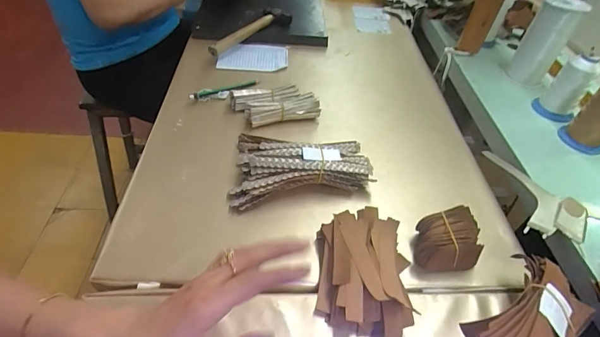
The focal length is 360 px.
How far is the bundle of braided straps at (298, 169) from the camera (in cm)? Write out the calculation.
Edge pixels: (227, 196), (373, 169)
True span ~ 21.3 cm
Span in pixels = sqrt((373 - 227)**2 + (196 - 169)**2) = 148 px
Distance = focal length * true span / span in pixels = 360 * 21.3 / 148 = 51.8 cm
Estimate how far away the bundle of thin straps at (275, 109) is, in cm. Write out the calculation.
Edge pixels: (232, 110), (320, 102)
True span ~ 14.9 cm
Span in pixels = sqrt((320 - 232)**2 + (110 - 102)**2) = 88 px
Distance = focal length * true span / span in pixels = 360 * 14.9 / 88 = 61.0 cm
